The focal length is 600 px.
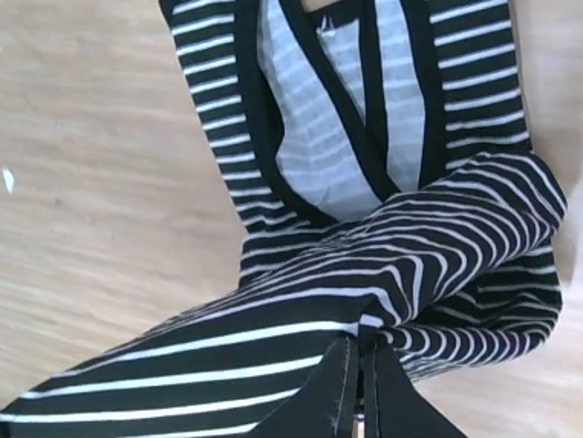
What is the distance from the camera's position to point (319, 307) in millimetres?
160

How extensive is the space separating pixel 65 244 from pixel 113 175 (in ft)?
0.256

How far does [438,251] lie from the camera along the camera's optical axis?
188mm

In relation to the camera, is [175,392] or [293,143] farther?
[293,143]

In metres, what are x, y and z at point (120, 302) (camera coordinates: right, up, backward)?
(-0.118, -0.059, -0.434)

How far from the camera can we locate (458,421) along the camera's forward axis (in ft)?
1.071

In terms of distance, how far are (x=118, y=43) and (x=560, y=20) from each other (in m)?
0.242

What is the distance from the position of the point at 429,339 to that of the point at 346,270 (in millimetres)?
36

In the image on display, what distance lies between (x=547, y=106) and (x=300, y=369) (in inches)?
6.85

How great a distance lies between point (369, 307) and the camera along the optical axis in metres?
0.154

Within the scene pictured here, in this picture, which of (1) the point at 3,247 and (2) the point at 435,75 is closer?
(2) the point at 435,75

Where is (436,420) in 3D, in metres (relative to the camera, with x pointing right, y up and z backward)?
(0.022, -0.030, -0.085)

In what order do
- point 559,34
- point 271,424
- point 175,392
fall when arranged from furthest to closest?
point 559,34
point 175,392
point 271,424

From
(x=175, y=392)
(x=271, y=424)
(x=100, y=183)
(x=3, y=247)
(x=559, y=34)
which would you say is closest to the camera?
(x=271, y=424)

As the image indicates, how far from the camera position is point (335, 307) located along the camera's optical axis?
0.513 ft

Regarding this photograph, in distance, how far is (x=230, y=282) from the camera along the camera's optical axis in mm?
379

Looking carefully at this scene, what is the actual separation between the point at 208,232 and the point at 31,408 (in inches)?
6.60

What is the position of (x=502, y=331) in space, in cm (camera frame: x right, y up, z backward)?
(8.8, -4.7, -23.9)

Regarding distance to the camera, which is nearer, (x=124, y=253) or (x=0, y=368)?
(x=124, y=253)

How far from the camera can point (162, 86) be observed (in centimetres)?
35.9

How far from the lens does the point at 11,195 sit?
454 millimetres

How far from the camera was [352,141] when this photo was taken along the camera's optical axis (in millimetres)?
292

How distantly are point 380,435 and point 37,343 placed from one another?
1.553 ft
